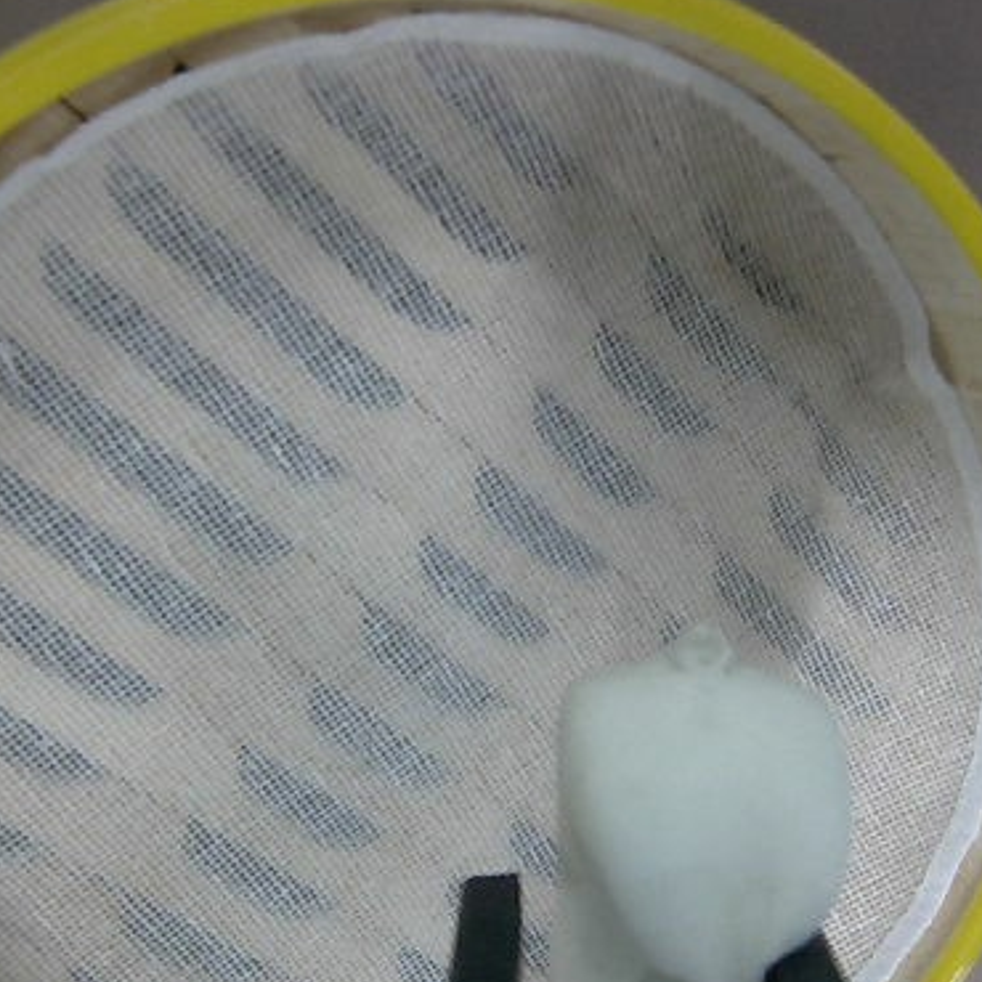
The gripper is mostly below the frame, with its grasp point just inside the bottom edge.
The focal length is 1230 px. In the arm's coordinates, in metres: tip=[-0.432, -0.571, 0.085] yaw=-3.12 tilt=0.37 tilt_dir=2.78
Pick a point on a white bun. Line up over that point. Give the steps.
White bun: pixel (701, 855)
Spot straight below the gripper: (630, 958)
Offset right in the picture: about 0.006 m
Offset up in the picture: about 0.018 m
Picture right, in the arm's axes = (cos(yaw), sin(yaw)) = (cos(-3.12), sin(-3.12)) = (-1.000, -0.022)
Picture up, in the arm's axes = (-sin(yaw), cos(yaw)) = (0.022, -1.000)
Move = offset right * picture right + offset up * picture up = 0.006 * (-1.000, -0.022) + 0.018 * (0.022, -1.000) = (-0.006, -0.018) m
Goal = tip + move = (-0.432, -0.571) + (-0.006, -0.018) = (-0.438, -0.589) m
Distance to move = sqrt((-0.006)^2 + (-0.018)^2) = 0.019 m
Lined up already (within 0.02 m)? 0.019 < 0.02, so yes
